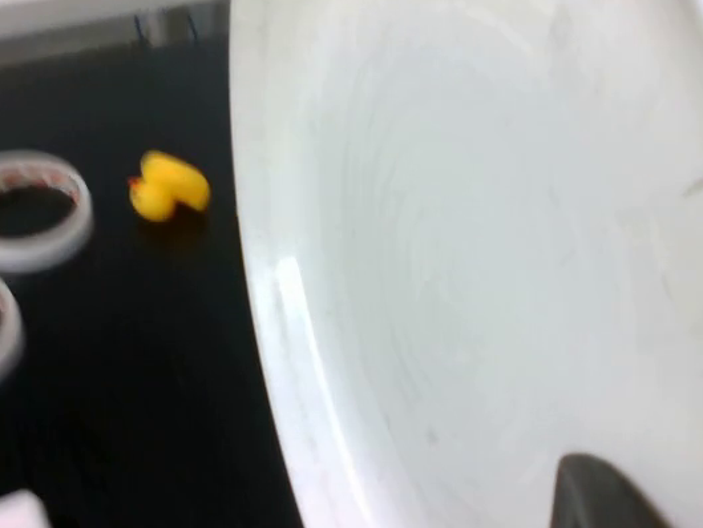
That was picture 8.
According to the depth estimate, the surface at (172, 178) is 57.9 centimeters from the camera.
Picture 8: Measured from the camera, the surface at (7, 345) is 49.4 centimeters away.
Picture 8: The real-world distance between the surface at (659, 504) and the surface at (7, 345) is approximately 46.5 centimeters.
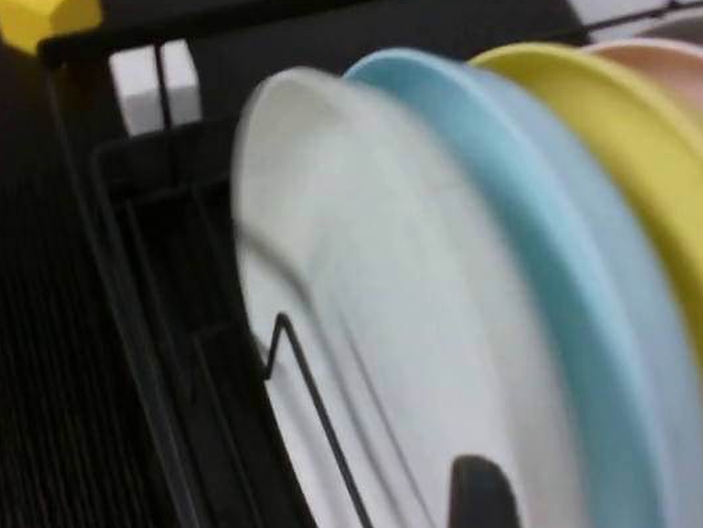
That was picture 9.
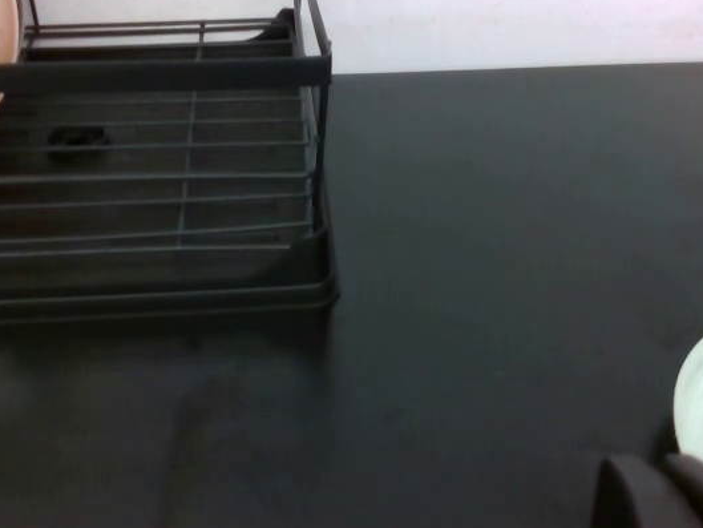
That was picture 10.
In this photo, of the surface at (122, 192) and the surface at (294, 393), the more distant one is the surface at (122, 192).
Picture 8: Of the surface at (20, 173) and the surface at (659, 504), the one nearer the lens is the surface at (659, 504).
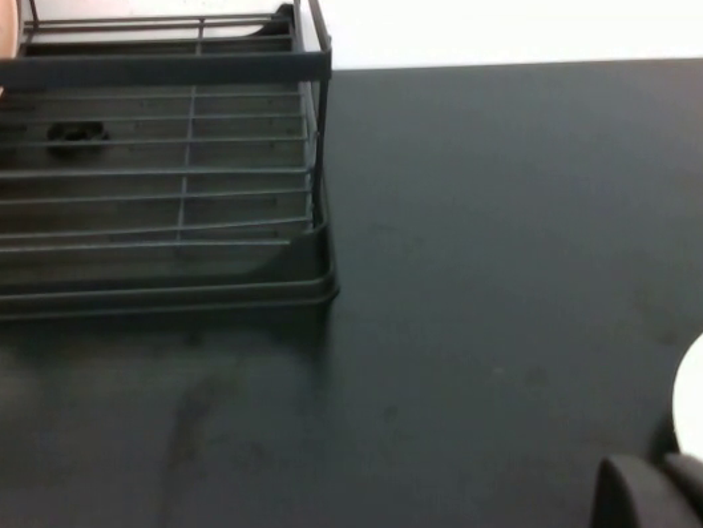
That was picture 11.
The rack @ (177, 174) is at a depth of 50.3 centimeters.
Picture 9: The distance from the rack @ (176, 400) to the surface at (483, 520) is 25.2 centimeters.
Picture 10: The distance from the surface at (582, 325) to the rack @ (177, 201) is 24.4 centimeters.
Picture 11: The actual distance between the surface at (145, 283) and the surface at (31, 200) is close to 9.9 centimeters.
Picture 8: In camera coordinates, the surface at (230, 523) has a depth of 45.6 centimeters.
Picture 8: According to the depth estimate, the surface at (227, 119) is 66.3 centimeters from the camera.
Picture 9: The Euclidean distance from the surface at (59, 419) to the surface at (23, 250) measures 8.1 centimeters.
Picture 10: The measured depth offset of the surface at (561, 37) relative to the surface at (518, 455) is 33.3 centimeters.
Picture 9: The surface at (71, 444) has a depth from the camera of 32.4 centimeters.
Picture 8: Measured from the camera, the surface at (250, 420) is 49.8 centimeters away.
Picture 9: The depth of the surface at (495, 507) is 9.7 centimeters.
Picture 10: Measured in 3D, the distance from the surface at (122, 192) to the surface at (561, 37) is 40.4 centimeters.
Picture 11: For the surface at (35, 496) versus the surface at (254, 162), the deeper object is the surface at (254, 162).
